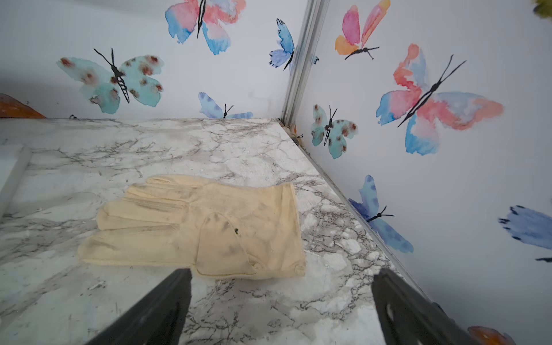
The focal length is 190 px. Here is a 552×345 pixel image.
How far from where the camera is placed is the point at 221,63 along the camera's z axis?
0.42 meters

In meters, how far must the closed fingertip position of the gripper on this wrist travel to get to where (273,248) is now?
0.15

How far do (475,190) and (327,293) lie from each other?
216 mm

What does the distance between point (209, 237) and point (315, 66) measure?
0.42m

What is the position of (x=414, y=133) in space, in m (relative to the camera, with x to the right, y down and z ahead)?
(0.205, -0.052, 0.289)

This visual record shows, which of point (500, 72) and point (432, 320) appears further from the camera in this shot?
point (500, 72)

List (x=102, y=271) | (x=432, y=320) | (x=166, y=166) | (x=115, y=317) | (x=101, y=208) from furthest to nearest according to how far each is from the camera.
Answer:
(x=166, y=166) > (x=101, y=208) > (x=102, y=271) > (x=115, y=317) > (x=432, y=320)

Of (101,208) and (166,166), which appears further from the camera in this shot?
(166,166)

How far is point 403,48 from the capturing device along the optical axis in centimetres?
28.4

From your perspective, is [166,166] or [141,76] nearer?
[166,166]

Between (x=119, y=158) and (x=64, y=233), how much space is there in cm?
12.3

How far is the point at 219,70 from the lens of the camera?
0.43 metres

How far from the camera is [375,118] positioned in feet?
1.12

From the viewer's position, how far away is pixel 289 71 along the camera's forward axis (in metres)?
0.49

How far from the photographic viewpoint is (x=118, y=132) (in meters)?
0.34

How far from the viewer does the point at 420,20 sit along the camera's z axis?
262 mm

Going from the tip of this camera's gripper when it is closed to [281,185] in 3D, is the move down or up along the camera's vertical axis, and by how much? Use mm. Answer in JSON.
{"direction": "up", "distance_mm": 28}

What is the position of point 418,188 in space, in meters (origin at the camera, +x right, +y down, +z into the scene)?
(0.215, 0.024, 0.294)

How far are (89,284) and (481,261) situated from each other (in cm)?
43.8

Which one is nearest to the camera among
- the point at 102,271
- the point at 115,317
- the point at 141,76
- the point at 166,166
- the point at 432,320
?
the point at 432,320

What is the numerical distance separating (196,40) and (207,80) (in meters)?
0.07

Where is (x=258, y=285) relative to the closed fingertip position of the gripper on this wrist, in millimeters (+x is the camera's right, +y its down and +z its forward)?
(-21, 69, 122)

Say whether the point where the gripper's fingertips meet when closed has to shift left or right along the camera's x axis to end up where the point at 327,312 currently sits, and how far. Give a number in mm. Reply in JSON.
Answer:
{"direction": "right", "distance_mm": 55}

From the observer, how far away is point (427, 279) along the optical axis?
299 mm

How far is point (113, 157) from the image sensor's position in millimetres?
297

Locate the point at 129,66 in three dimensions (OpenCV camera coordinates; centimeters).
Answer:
(-27.6, -18.3, 36.1)

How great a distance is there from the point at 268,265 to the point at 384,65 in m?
0.33
